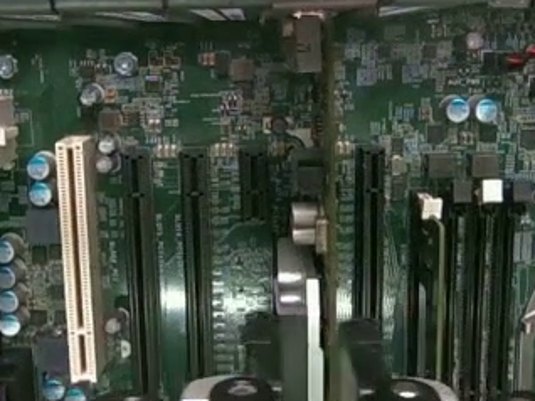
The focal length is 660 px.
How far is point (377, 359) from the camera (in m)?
0.13
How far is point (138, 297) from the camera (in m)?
0.24
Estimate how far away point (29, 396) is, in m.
0.24
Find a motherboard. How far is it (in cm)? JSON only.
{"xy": [512, 179], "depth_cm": 23.3}
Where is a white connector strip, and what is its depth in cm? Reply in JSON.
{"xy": [74, 154], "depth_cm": 22.3}
